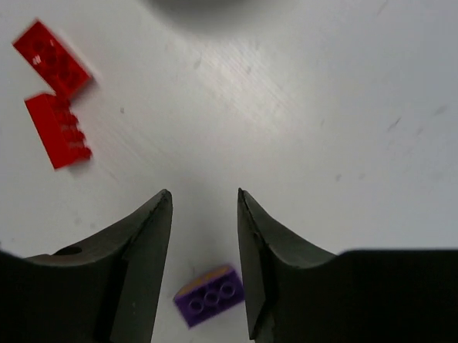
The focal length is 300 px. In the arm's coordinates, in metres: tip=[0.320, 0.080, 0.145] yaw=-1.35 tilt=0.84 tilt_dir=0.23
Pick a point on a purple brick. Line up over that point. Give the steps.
Purple brick: at (217, 290)
Spot straight below the gripper: (210, 173)
Gap right in the image ≈ 0.007 m
Gap up in the image ≈ -0.104 m
Image right, in the arm's axes = (cos(yaw), sin(yaw)) = (cos(-1.35), sin(-1.35)) = (0.219, -0.976)
Image up, in the arm's axes = (-sin(yaw), cos(yaw)) = (0.976, 0.219)
Move = gap right × image right + gap up × image up = 0.007 × (0.219, -0.976) + (-0.104) × (0.976, 0.219) = (-0.100, -0.030) m
Target = tip + move = (0.320, 0.080) + (-0.100, -0.030) = (0.220, 0.050) m
Length of the move = √((-0.100)² + (-0.030)²) = 0.104 m
Lined up before the move (within 0.02 m)? 0.104 ≥ 0.02, so no
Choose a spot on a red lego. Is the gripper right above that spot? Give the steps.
Red lego: at (63, 140)
Spot straight below the gripper: (210, 173)
Gap right in the image ≈ -0.123 m
Gap up in the image ≈ 0.029 m
Image right, in the arm's axes = (cos(yaw), sin(yaw)) = (cos(-1.35), sin(-1.35)) = (0.219, -0.976)
Image up, in the arm's axes = (-sin(yaw), cos(yaw)) = (0.976, 0.219)
Move = gap right × image right + gap up × image up = -0.123 × (0.219, -0.976) + 0.029 × (0.976, 0.219) = (0.001, 0.126) m
Target = tip + move = (0.320, 0.080) + (0.001, 0.126) = (0.321, 0.206) m
Length of the move = √(0.001² + 0.126²) = 0.126 m
Lined up (within 0.02 m)? 0.126 ≥ 0.02, so no
